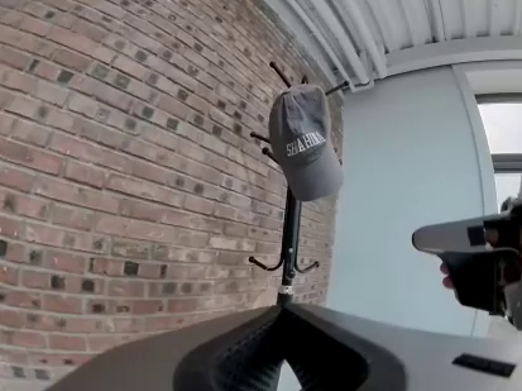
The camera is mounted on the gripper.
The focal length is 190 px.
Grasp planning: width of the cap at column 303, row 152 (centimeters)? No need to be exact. 13 cm
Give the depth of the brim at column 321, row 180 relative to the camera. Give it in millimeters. 397 mm
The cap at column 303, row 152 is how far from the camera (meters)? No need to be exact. 0.38 m
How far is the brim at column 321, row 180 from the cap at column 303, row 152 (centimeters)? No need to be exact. 7 cm
